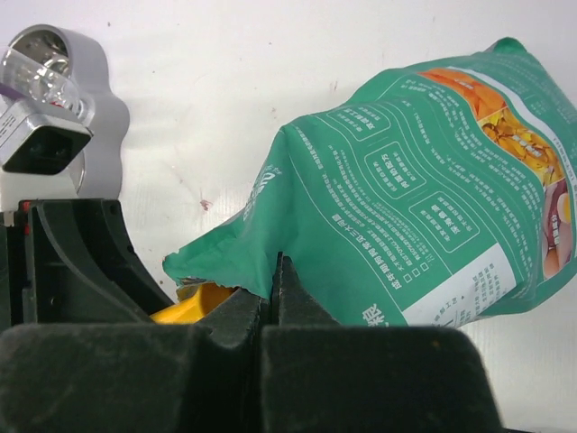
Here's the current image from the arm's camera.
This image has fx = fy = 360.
Please estimate how far the bag at x=388, y=198 lies from the spot at pixel x=81, y=40. [mm] A rough figure will do. Answer in a sentence. -> The bag at x=388, y=198 and the spot at pixel x=81, y=40 sit about 559 mm from each other.
How far into the scene is the bag at x=388, y=198, counting from the camera, in mm? A rough figure will do. Answer in a sentence. -> The distance from the camera to the bag at x=388, y=198 is 175 mm.
how much farther is the spot at pixel x=498, y=91 compared to the spot at pixel x=431, y=209
[mm] A rough figure will do. Answer in a sentence. -> Relative to the camera, the spot at pixel x=498, y=91 is deeper than the spot at pixel x=431, y=209 by 46 mm.
